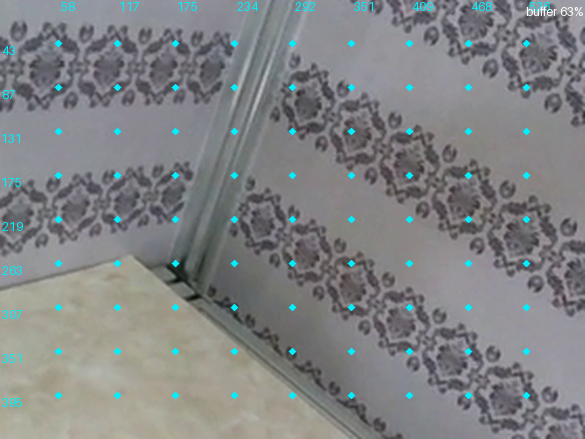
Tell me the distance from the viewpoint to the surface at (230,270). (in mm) 880
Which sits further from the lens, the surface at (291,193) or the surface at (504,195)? surface at (291,193)
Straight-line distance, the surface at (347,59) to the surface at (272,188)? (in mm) 152
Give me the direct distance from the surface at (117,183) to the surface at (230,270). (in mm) 173
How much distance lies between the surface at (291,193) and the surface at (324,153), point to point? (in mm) 57
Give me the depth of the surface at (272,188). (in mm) 829
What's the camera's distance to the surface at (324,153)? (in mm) 785
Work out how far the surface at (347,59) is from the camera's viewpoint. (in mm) 756
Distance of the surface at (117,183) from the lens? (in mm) 764
